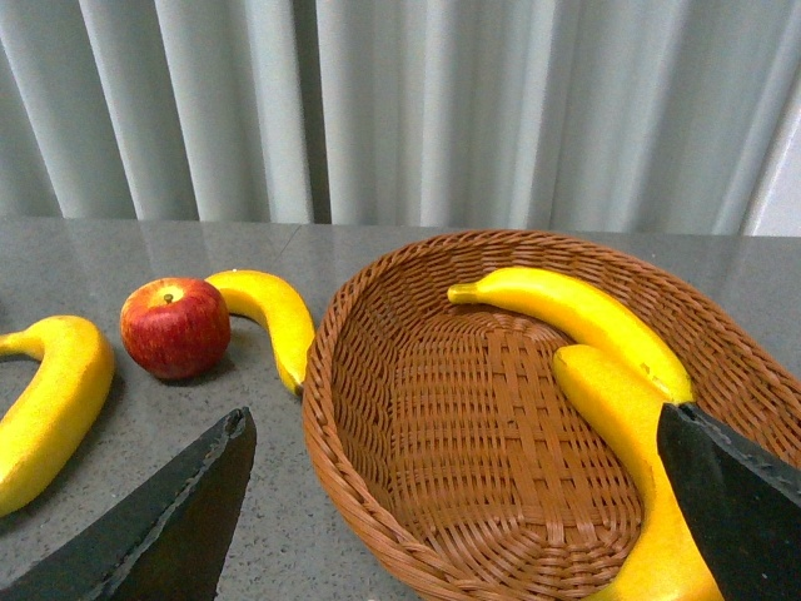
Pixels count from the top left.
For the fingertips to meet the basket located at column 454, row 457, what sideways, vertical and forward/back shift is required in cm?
right by 2 centimetres / down by 14 centimetres / forward by 12 centimetres
